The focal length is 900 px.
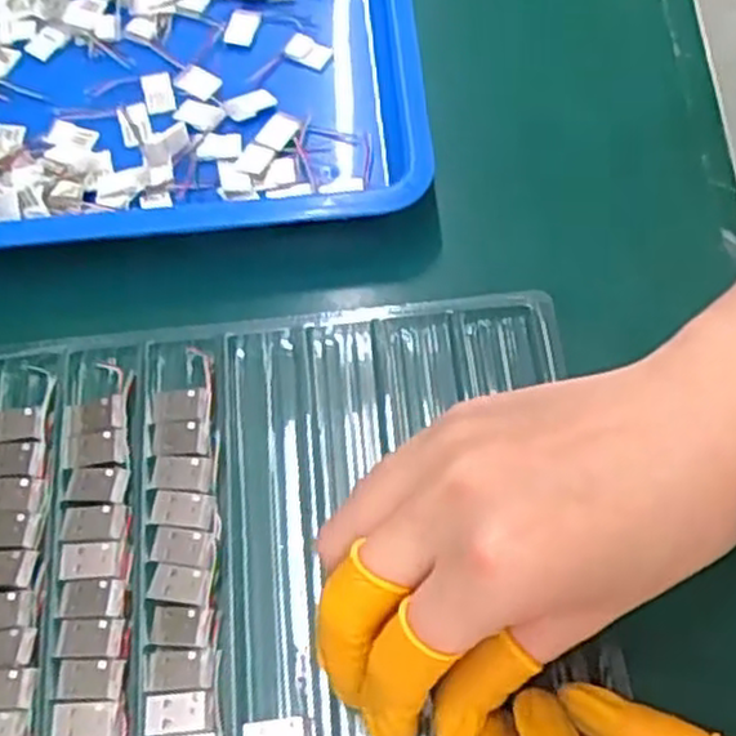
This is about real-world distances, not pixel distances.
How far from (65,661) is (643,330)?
0.237m

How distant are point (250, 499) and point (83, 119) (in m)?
0.182

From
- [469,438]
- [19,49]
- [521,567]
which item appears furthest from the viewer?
[19,49]

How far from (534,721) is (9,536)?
0.176 meters

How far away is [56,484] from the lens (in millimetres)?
307

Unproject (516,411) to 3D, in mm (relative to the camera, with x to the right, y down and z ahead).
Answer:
(40, 12, 238)

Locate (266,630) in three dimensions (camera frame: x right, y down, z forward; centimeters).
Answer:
(-3.2, 8.2, 28.1)

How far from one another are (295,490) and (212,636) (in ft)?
0.182

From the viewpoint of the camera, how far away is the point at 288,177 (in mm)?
359

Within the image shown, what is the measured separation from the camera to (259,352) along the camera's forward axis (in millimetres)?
325

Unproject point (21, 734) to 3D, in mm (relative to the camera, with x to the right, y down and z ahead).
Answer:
(-103, 110, 270)

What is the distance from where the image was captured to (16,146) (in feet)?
1.207

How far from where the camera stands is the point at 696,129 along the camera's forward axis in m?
0.368

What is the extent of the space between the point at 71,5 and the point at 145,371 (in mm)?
184

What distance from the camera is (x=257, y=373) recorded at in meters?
0.323

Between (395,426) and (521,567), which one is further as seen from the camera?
(395,426)

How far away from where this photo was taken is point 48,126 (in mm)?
377

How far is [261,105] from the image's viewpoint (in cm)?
37.7

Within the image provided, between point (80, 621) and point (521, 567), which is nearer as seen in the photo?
point (521, 567)

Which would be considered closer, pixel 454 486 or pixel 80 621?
pixel 454 486

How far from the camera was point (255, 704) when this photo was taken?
0.887ft

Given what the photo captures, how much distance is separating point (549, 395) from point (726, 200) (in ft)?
0.520

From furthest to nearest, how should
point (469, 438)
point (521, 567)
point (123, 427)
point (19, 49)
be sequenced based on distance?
point (19, 49) > point (123, 427) > point (469, 438) > point (521, 567)
